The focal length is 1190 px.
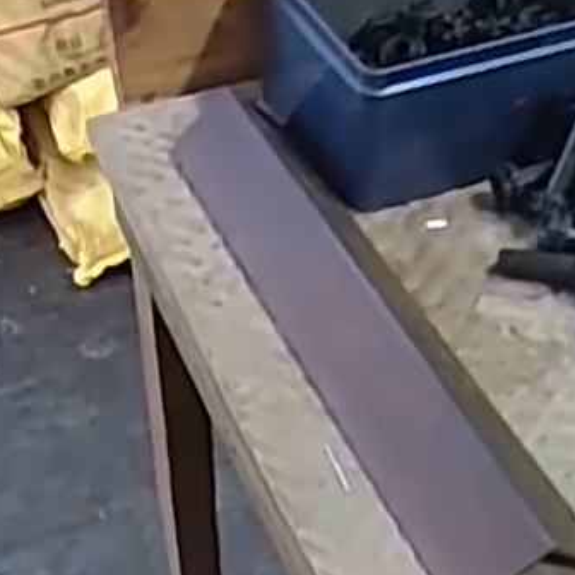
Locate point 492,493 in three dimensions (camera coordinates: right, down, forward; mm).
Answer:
(58, 59, 339)

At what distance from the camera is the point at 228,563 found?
4.333 feet

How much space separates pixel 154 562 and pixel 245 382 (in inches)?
37.71

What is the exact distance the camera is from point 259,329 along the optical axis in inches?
16.49

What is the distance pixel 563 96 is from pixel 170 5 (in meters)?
0.165

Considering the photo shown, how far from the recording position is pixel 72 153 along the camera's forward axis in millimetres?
1675

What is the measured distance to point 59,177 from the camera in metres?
1.729

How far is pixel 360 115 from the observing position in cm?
44.4

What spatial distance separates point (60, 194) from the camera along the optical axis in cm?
172.7

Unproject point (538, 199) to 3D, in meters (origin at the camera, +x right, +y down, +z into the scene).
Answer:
(0.095, -0.033, 0.461)

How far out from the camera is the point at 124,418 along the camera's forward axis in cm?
146.6

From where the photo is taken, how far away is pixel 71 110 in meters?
1.632

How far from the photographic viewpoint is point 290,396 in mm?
396

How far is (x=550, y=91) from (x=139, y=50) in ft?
0.567

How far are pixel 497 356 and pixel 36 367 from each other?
1.250 meters

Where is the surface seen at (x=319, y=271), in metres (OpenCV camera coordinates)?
(0.011, -0.006, 0.425)
